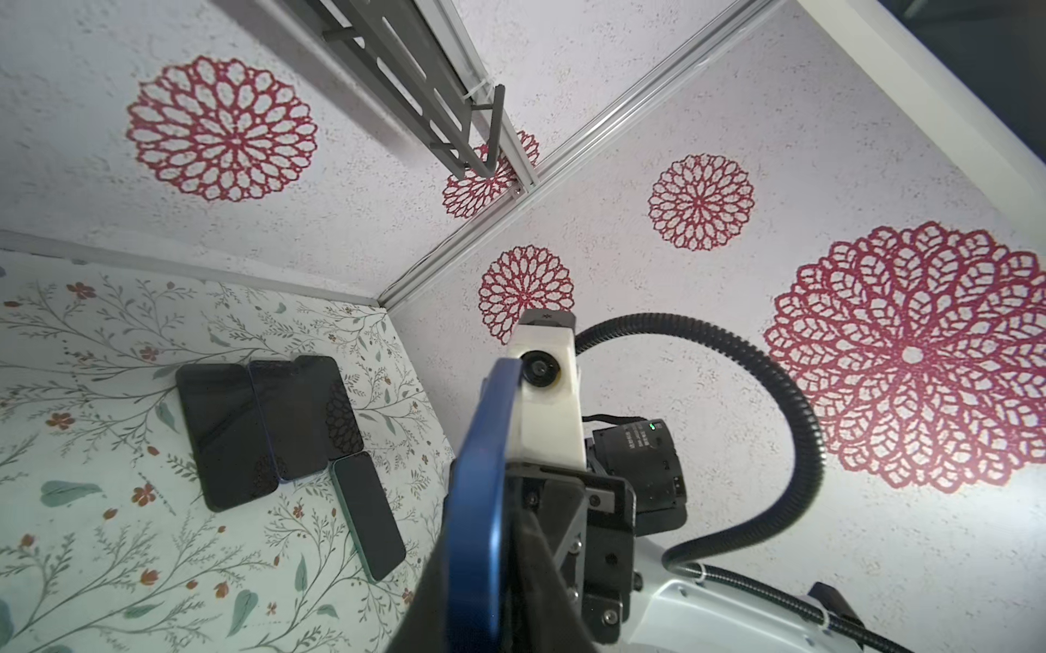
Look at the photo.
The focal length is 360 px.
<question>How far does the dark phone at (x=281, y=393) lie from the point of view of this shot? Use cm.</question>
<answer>45.3 cm</answer>
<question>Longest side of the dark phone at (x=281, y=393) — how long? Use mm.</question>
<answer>144 mm</answer>
